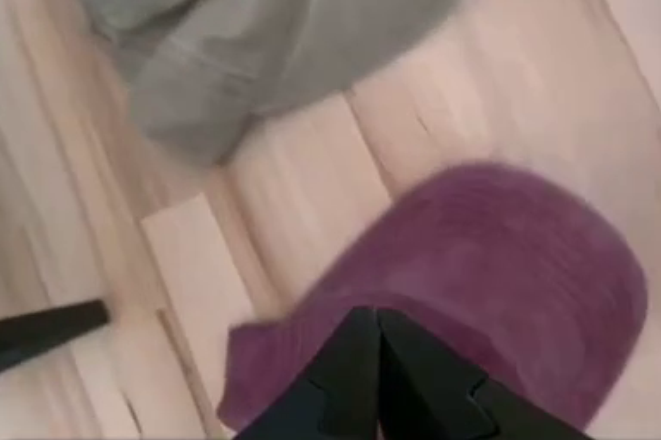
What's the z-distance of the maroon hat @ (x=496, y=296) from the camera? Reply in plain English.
The estimated depth of the maroon hat from the camera is 24.3 cm.

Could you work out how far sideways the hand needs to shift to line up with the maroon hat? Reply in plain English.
Relative to the jaws, the side-to-side position of the maroon hat is 6.3 cm to the right.

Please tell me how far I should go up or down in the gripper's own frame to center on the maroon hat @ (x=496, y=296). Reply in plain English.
The up/down move of the end effector in its own frame that lines it up with the maroon hat @ (x=496, y=296) is 5.1 cm down.

